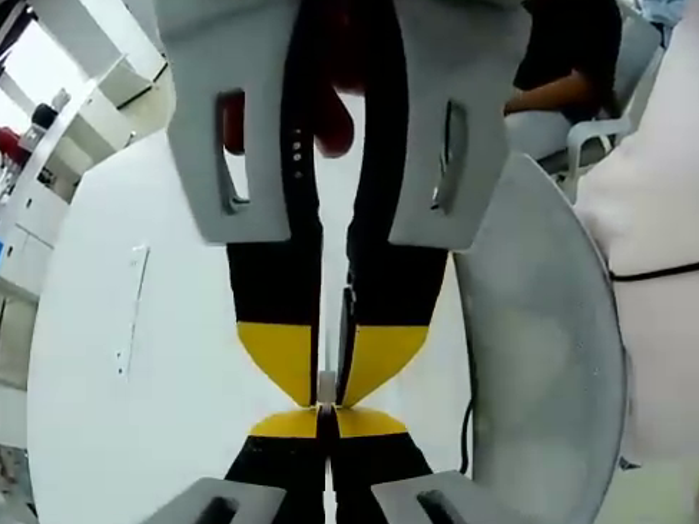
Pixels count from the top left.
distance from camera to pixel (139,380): 41.8 cm.
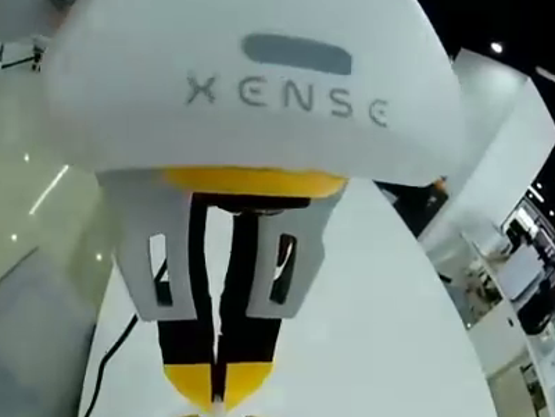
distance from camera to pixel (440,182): 251.3 cm.
